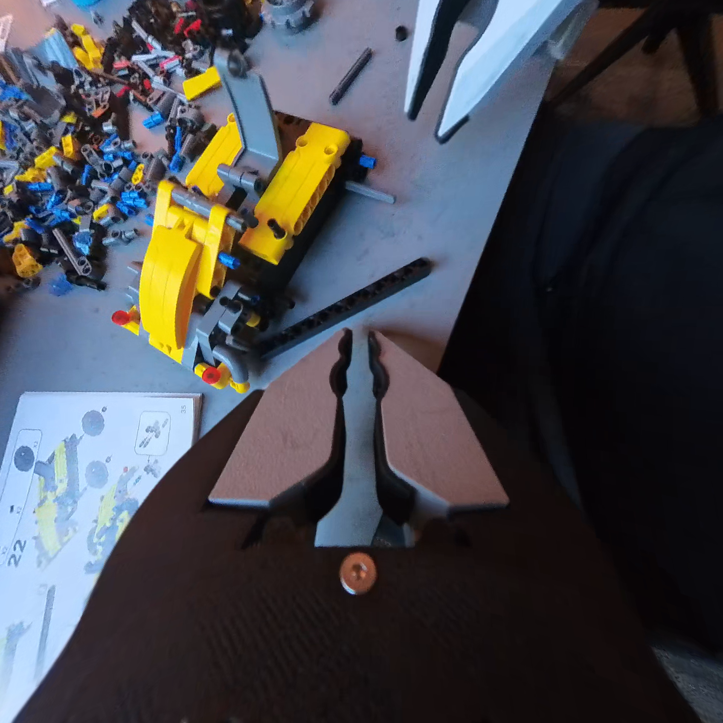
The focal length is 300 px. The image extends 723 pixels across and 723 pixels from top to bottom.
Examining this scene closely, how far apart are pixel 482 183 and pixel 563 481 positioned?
187 mm

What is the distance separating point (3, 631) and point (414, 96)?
33.1 cm

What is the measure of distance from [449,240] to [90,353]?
0.224 metres

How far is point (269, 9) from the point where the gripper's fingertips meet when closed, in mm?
238

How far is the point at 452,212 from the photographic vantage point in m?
0.164

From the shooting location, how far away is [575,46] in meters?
0.925

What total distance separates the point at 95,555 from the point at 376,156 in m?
0.266

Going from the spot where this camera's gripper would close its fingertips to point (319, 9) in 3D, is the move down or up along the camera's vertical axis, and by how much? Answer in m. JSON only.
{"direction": "up", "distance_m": 0.234}

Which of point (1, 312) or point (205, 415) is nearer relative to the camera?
point (205, 415)

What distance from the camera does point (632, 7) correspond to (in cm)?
76.6

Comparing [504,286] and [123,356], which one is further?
[504,286]

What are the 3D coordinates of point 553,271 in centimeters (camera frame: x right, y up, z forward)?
(14.6, 6.9, 23.1)

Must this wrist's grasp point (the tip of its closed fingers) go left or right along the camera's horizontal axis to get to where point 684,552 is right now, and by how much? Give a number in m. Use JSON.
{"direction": "right", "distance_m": 0.154}

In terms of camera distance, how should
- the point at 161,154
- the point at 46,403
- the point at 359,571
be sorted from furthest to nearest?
the point at 161,154
the point at 46,403
the point at 359,571

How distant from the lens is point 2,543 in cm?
16.6

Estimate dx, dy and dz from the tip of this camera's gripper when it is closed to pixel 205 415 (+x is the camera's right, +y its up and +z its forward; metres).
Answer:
(-0.085, -0.044, 0.013)

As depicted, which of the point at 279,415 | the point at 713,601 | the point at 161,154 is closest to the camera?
the point at 279,415

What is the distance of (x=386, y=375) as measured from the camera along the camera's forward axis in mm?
102

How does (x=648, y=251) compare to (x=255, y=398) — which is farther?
(x=648, y=251)

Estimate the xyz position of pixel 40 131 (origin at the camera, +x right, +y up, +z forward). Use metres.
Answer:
(-0.234, 0.168, 0.221)

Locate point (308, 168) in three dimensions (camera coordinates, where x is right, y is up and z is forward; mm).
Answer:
(-26, 93, 147)

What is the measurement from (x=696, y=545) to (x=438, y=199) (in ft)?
0.678

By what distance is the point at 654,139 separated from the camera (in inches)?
9.05

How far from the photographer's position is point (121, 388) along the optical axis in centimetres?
17.8

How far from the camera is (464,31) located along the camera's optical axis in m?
0.188

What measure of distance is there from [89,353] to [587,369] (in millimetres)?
305

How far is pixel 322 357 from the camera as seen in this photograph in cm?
11.1
